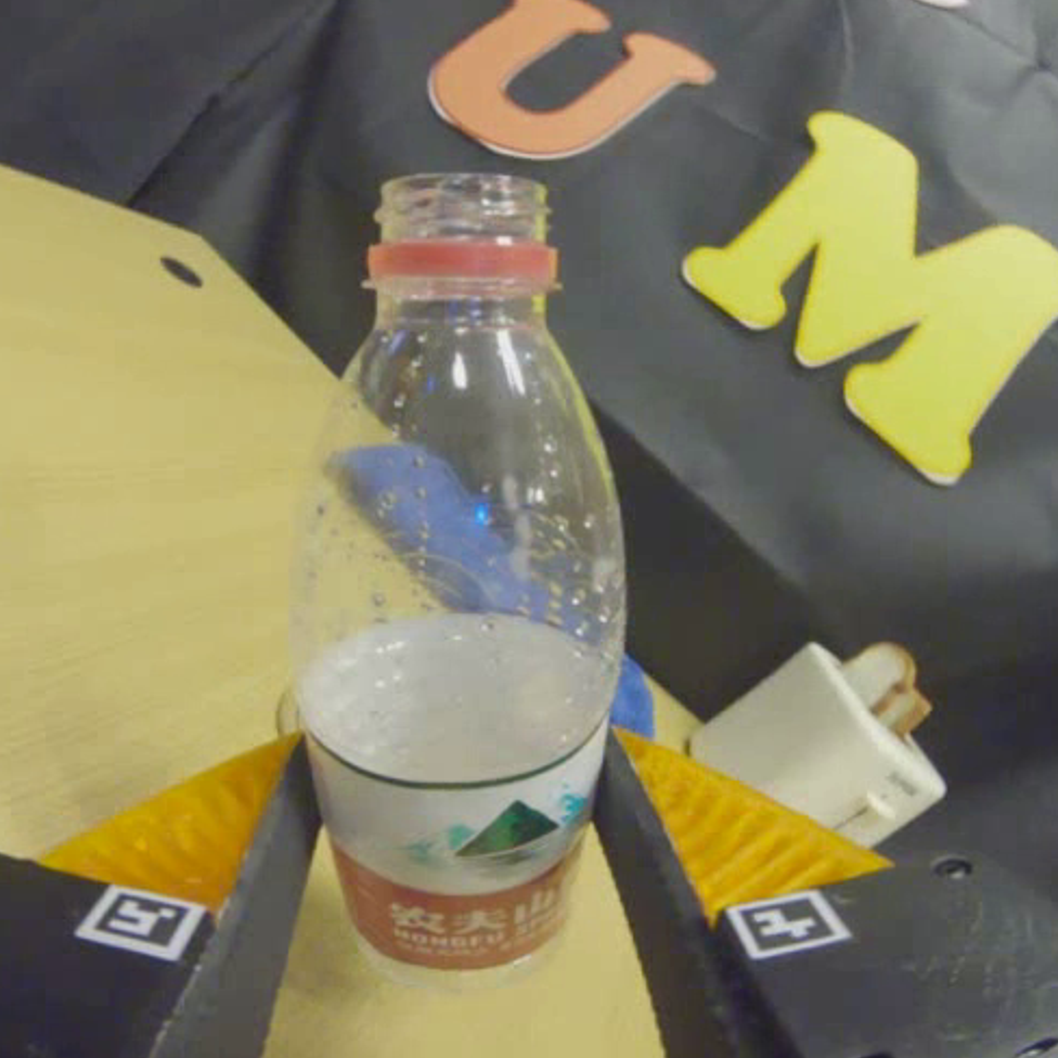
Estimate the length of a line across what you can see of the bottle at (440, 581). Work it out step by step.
Physical size ≈ 5.3 cm
Endpoints: (295, 581), (623, 581)
Apparent size = 623 − 295 = 328 px
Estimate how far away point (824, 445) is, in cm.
57.4
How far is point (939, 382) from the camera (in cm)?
53.9
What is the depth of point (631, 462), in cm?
63.9
